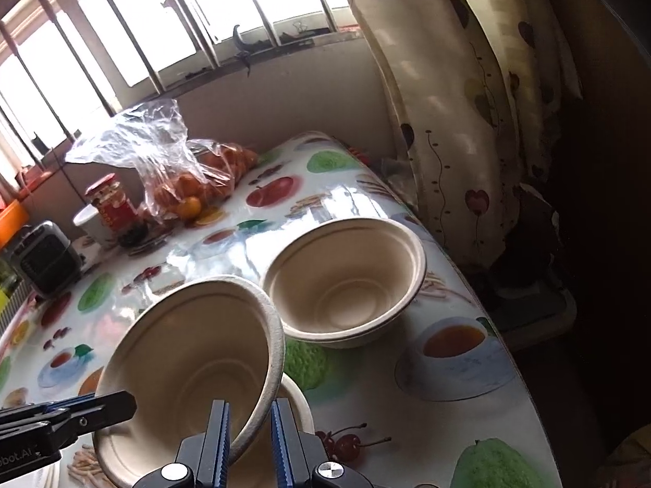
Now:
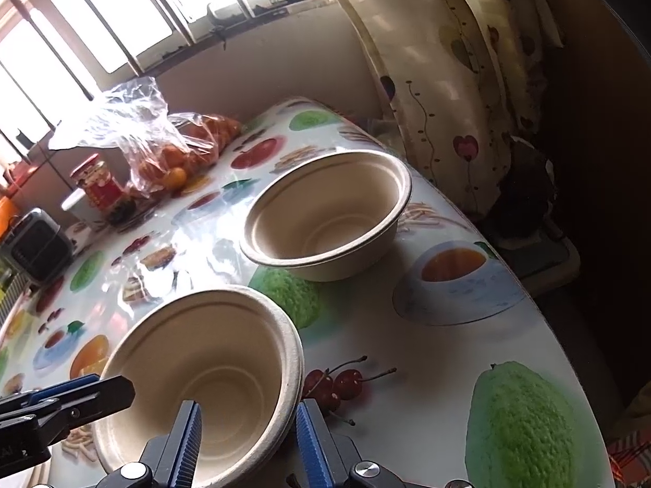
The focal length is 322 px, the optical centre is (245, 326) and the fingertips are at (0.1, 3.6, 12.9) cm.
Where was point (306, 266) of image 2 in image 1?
[322, 342]
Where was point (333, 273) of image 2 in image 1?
[344, 345]
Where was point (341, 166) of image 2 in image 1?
[361, 231]
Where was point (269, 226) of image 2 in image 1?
[286, 286]
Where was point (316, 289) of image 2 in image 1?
[325, 352]
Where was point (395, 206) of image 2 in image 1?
[409, 288]
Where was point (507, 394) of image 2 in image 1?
[486, 467]
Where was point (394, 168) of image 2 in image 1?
[411, 244]
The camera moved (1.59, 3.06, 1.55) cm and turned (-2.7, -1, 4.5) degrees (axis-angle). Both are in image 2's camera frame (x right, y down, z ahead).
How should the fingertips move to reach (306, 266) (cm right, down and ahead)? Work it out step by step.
Match in image 1: (322, 342)
Lens distortion: small
Without the rotation = (322, 342) rotated by (2.7, 1, -4.5) degrees = (328, 321)
Shift in y = 321 − 266 = 55 px
Pixels from centre = 321 − 326 = -5 px
Depth = (focal length × move down − pixels from centre × move ahead) / shift = (322 × 3.06 − (-5) × 1.55) / 55 = (985.32 − (-7.75)) / 55 = 993.07 / 55 = 18.1 cm
Right of the camera = (x − centre x) × depth / focal length = (306 − 245) × 18.1 / 322 = 3.4 cm
Down from the camera = (y − centre y) × depth / focal length = (266 − 326) × 18.1 / 322 = -3.4 cm
From the fingertips = (right, down, depth) − fingertips = (3.4, -3.4, 18.1) − (0.1, 3.6, 12.9) = (3.3, -7.0, 5.2) cm
If I closed now, would that point be between the fingertips? no
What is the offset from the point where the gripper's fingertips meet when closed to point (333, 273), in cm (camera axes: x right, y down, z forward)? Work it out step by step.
Match in image 1: (344, 345)
Lens distortion: small
Without the rotation = (344, 345) rotated by (2.7, 1, -4.5) degrees = (351, 322)
Shift in y = 322 − 273 = 49 px
Pixels from centre = 322 − 326 = -4 px
Depth = (focal length × move down − pixels from centre × move ahead) / shift = (322 × 3.06 − (-4) × 1.55) / 49 = (985.32 − (-6.2)) / 49 = 991.52 / 49 = 20.2 cm
Right of the camera ≈ 5.7 cm
Down from the camera ≈ -3.4 cm
From the fingertips = (right, down, depth) − fingertips = (5.7, -3.4, 20.2) − (0.1, 3.6, 12.9) = (5.6, -7.0, 7.3) cm
If I closed now, would that point be between the fingertips? no
